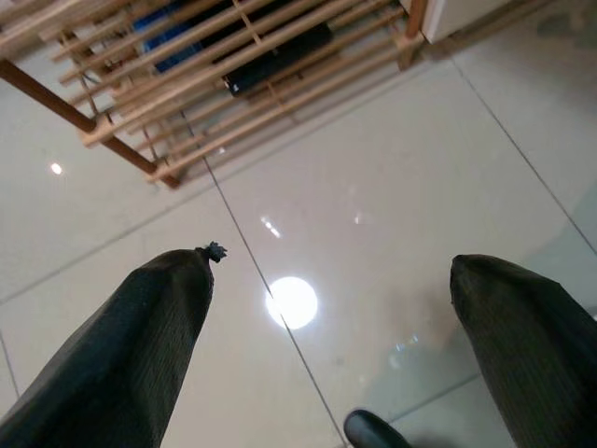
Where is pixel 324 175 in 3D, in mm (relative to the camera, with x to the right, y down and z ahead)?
(45, -99, 758)

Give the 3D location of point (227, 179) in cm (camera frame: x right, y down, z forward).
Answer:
(-15.5, -9.3, 78.6)

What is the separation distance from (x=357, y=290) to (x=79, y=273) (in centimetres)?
59.1

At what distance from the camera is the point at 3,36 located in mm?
367

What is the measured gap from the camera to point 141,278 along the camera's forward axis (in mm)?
73

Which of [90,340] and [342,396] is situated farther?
[342,396]

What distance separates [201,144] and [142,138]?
137 mm

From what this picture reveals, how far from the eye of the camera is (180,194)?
79.6 centimetres

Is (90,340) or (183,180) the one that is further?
(183,180)

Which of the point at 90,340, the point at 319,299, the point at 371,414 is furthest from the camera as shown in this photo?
the point at 319,299

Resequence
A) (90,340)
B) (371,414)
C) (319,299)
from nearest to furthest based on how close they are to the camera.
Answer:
1. (90,340)
2. (371,414)
3. (319,299)

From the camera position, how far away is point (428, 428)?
0.634 m

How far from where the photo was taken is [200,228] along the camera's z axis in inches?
30.69

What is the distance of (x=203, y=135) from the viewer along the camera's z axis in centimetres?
75.9

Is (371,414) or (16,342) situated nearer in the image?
(371,414)

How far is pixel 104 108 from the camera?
60.3 cm

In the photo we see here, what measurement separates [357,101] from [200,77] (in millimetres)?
327

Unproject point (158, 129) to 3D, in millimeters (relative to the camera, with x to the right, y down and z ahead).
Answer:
(-285, -189, 746)

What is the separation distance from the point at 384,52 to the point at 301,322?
22.56 inches

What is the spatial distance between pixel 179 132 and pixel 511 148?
66.4 cm

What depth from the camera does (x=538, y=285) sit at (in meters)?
0.072

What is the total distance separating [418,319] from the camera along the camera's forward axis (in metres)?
0.682

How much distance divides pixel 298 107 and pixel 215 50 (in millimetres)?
262
